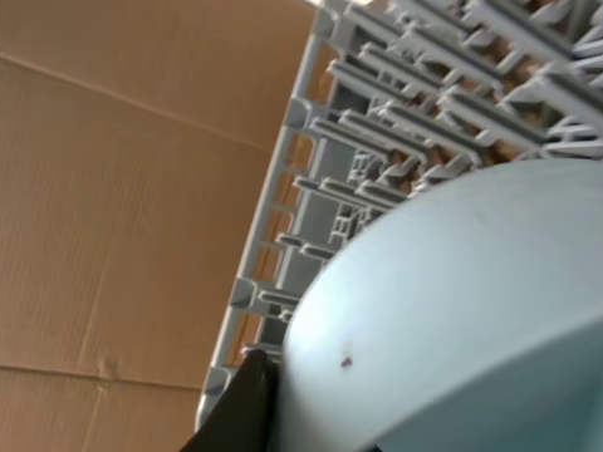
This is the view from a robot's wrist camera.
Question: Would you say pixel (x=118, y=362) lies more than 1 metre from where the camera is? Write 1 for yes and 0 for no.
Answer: 0

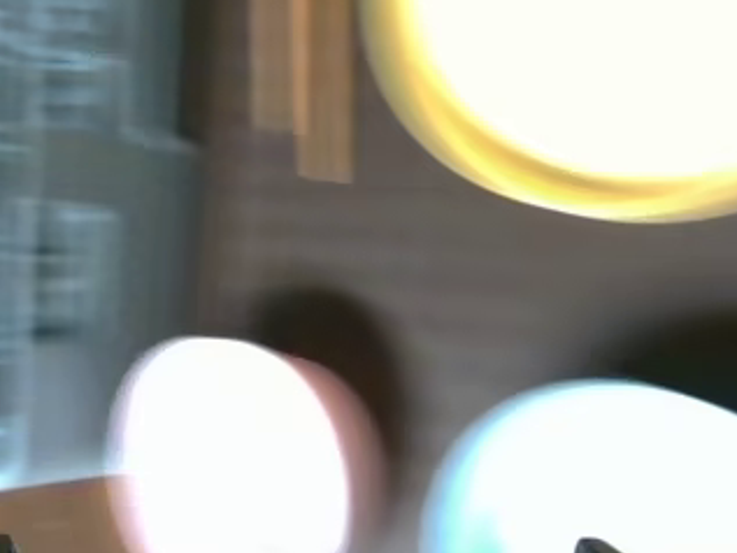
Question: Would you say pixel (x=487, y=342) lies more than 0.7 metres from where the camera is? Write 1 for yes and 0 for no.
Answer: 0

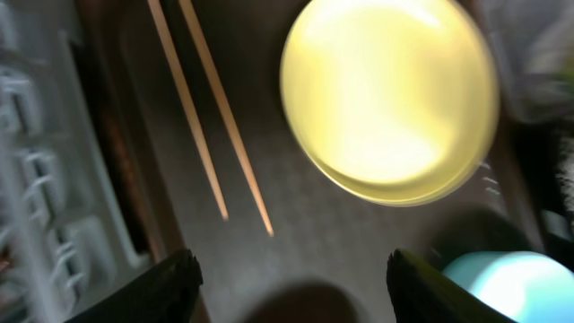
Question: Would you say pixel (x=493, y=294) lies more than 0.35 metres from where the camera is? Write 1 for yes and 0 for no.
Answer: 0

